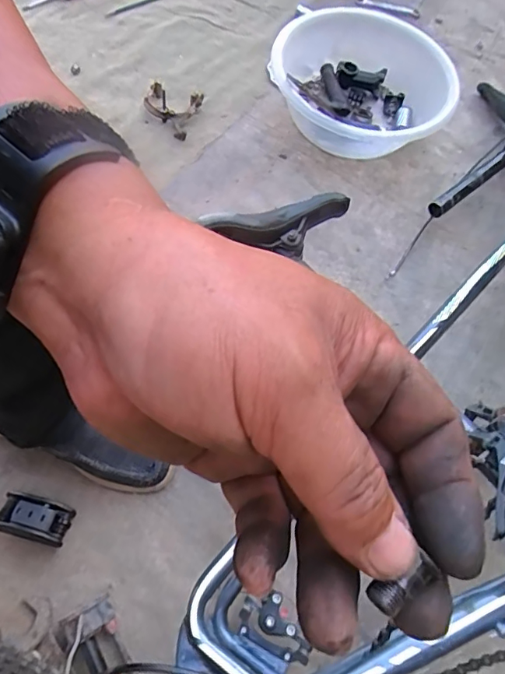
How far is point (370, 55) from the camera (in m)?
0.872
